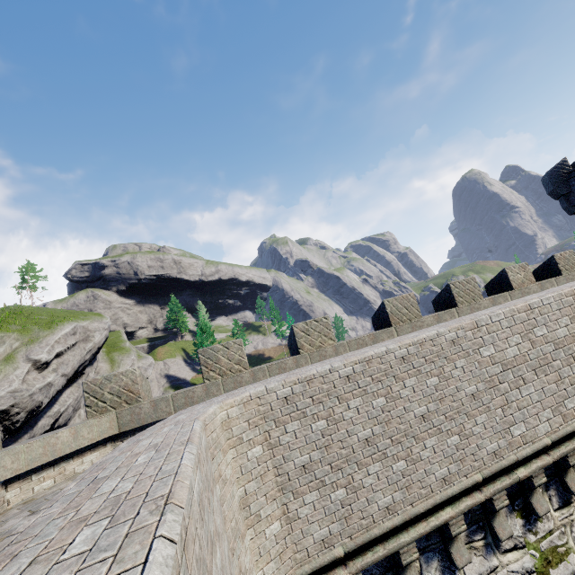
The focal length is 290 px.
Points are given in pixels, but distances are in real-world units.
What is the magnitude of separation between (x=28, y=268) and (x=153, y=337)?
30.3 metres

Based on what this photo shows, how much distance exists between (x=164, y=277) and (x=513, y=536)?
80.6 m

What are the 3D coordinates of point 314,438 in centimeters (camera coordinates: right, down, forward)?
(41, 237, 449)

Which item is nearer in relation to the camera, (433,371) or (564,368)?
(433,371)

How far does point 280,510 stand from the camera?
13.6ft

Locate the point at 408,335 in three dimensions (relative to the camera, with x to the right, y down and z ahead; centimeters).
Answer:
(253, 101, 602)

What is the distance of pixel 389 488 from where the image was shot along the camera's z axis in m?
4.59

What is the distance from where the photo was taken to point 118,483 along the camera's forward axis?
190 centimetres

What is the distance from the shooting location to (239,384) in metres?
8.20

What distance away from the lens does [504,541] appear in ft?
16.8

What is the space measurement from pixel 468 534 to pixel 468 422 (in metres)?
2.03

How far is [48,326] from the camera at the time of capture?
36.6 meters

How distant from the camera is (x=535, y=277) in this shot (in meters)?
13.6

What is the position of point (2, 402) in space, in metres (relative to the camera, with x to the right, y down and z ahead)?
(-28.06, 11.36, 28.28)

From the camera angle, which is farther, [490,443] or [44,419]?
[44,419]

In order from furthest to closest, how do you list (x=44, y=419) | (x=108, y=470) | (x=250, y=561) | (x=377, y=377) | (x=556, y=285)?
1. (x=44, y=419)
2. (x=556, y=285)
3. (x=377, y=377)
4. (x=250, y=561)
5. (x=108, y=470)

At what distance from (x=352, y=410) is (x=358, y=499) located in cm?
129

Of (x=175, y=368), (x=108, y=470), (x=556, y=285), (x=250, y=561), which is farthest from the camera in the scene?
(x=175, y=368)

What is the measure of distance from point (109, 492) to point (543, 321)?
7.91 m

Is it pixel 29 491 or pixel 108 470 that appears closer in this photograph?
pixel 108 470

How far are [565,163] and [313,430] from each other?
24.9m

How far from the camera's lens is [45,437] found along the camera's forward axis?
20.0ft

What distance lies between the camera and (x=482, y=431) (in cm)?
520
